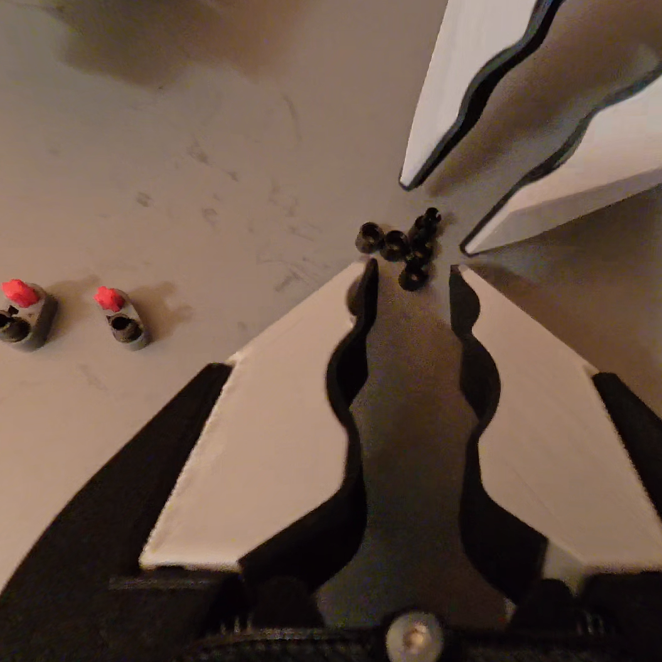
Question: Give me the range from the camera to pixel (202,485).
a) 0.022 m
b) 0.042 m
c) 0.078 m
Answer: c) 0.078 m

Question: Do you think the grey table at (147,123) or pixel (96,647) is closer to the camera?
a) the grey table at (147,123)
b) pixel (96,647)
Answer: b) pixel (96,647)

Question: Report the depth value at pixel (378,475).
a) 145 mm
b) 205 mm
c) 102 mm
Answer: a) 145 mm

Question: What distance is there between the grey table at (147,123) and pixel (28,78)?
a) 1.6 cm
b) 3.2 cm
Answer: b) 3.2 cm

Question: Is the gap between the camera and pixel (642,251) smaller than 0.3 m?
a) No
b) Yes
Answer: b) Yes

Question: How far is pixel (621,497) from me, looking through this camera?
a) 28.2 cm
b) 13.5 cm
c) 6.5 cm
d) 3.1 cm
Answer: c) 6.5 cm

